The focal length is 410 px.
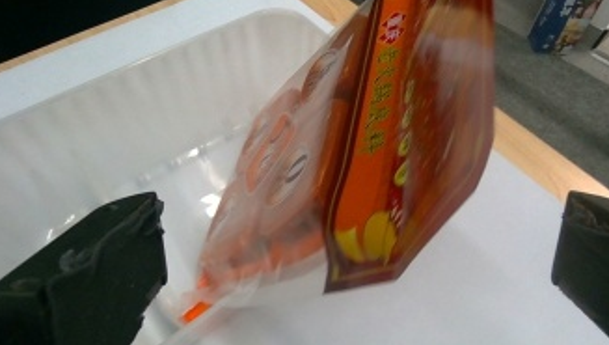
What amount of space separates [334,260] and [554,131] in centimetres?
129.4

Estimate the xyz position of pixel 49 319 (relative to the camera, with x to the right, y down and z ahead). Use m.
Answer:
(-0.035, 0.020, 0.056)

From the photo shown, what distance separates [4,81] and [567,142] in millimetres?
1311

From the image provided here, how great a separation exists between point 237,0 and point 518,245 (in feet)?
1.21

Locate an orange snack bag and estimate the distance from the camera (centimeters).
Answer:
[377, 135], 14.8 centimeters

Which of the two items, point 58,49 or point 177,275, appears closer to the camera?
point 177,275

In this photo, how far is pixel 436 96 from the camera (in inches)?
4.50

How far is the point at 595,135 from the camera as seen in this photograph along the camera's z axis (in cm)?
117.8

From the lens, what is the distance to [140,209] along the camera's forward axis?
3.10 inches

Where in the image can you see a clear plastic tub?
(69,146)

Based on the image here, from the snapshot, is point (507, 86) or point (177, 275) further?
point (507, 86)

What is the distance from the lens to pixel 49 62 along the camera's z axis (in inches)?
15.34

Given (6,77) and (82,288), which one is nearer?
(82,288)

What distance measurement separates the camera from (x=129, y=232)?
74mm

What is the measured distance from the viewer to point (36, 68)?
38.5cm

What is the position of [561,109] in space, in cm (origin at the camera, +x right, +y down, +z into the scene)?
(80.8, -19.9, 123.4)

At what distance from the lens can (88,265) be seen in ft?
0.21

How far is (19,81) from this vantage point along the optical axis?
0.38 metres

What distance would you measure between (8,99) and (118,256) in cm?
37.6
